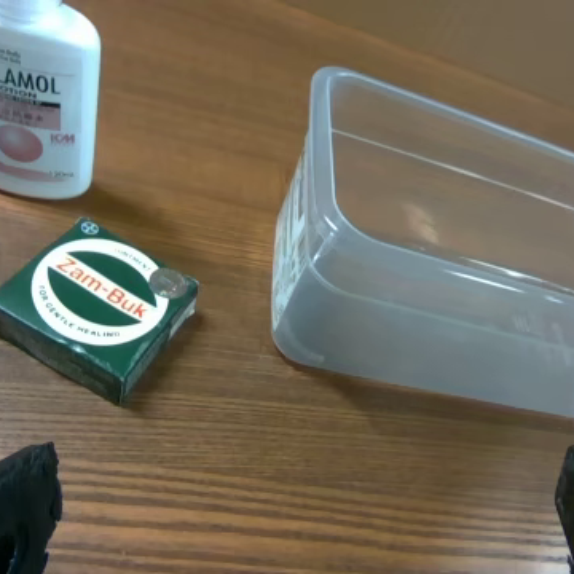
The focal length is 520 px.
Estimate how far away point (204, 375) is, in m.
0.245
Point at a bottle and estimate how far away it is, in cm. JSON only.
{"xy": [21, 47], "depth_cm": 20.8}
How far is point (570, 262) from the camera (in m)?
0.380
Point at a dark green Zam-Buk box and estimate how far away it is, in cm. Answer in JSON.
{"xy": [93, 308], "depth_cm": 21.6}
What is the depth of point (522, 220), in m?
0.346
